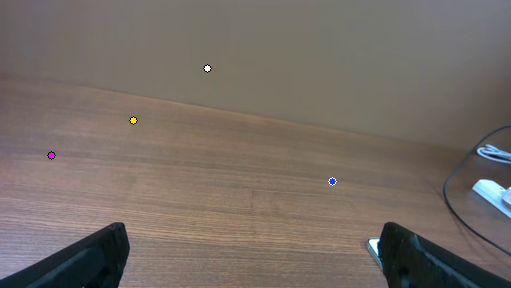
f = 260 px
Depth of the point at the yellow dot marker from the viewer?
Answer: 19.1 in or so.
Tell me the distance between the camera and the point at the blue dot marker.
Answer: The point at the blue dot marker sits about 18.3 in away.
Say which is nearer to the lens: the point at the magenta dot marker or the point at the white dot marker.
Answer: The point at the magenta dot marker sits closer.
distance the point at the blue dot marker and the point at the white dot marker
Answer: approx 13.8 in
